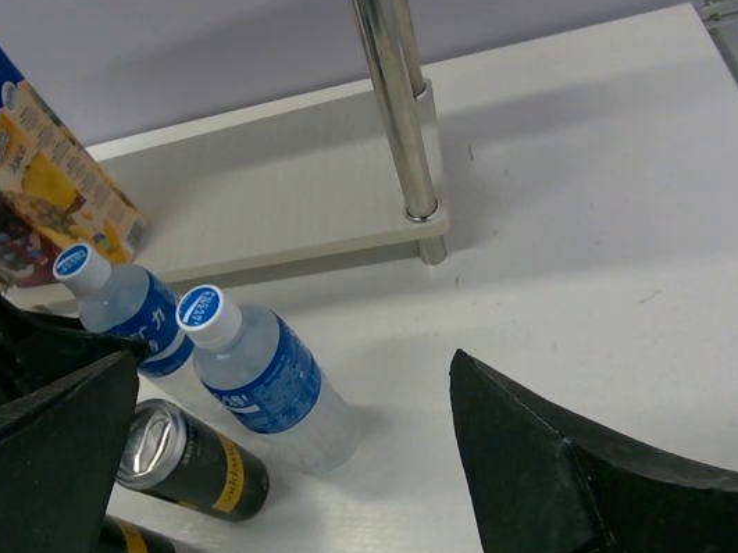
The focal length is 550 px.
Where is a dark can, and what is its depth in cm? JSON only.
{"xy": [177, 461], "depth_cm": 32.7}
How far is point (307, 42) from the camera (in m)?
0.658
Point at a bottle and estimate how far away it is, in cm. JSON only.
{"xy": [253, 364], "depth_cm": 31.2}
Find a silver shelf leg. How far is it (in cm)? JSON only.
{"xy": [389, 60], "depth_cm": 34.0}
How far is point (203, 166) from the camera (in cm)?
59.4
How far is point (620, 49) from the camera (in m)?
0.576
